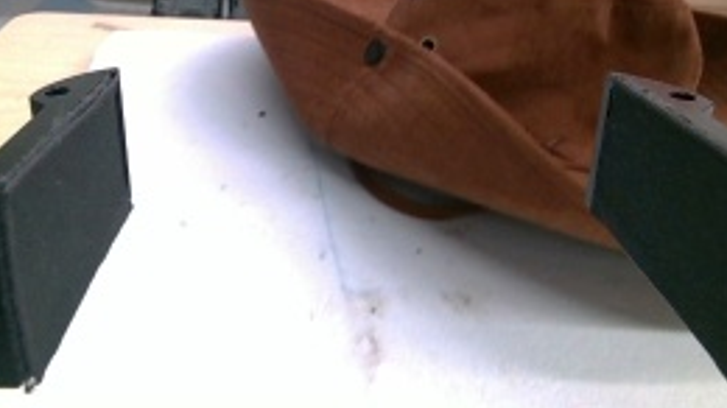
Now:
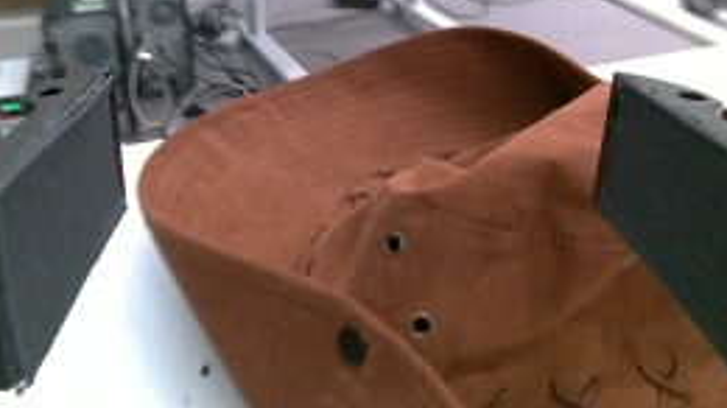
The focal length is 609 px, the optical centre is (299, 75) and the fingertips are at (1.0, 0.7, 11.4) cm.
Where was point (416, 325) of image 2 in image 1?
[424, 44]
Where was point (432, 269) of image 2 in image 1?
[442, 8]
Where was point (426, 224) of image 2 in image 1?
out of view
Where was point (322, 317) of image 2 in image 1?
[358, 36]
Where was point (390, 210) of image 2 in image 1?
out of view
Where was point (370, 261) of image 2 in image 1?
[401, 2]
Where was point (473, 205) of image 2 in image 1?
out of view
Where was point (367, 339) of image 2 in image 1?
[387, 43]
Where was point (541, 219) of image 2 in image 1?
out of view
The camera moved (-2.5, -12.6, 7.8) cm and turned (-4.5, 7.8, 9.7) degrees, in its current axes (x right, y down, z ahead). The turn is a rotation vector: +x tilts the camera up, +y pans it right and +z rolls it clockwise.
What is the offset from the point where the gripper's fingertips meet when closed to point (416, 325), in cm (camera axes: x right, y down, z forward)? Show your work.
In image 1: (424, 44)
Lens distortion: small
Corrected for the turn = (424, 44) rotated by (4.5, -7.8, -9.7) degrees = (330, -17)
Disparity in y = -17 - 325 = -342 px
Pixels from centre = -17 - 75 = -92 px
Depth = (focal length * move down - pixels from centre * move ahead) / disparity = (609 * (-12.6) - (-92) * 7.8) / (-342) = (-7673.4 - (-717.6)) / (-342) = -6955.8 / (-342) = 20.3 cm
Right of the camera = (x - centre x) * depth / focal length = (416 - 299) * 20.3 / 609 = 3.9 cm
Down from the camera = (y - centre y) * depth / focal length = (325 - 75) * 20.3 / 609 = 8.3 cm
Offset = (right, down, depth) - fingertips = (3.9, 8.3, 20.3) - (1.0, 0.7, 11.4) = (2.9, 7.6, 8.9) cm
Between the fingers? no
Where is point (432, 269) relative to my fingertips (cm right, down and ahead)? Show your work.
In image 1: (442, 8)
Lens distortion: small
Corrected for the turn = (442, 8) rotated by (4.5, -7.8, -9.7) degrees = (341, -55)
Disparity in y = -55 - 269 = -324 px
Pixels from centre = -55 - 75 = -130 px
Depth = (focal length * move down - pixels from centre * move ahead) / disparity = (609 * (-12.6) - (-130) * 7.8) / (-324) = (-7673.4 - (-1014)) / (-324) = -6659.4 / (-324) = 20.6 cm
Right of the camera = (x - centre x) * depth / focal length = (432 - 299) * 20.6 / 609 = 4.5 cm
Down from the camera = (y - centre y) * depth / focal length = (269 - 75) * 20.6 / 609 = 6.6 cm
Offset = (right, down, depth) - fingertips = (4.5, 6.6, 20.6) - (1.0, 0.7, 11.4) = (3.5, 5.9, 9.2) cm
Between the fingers? no
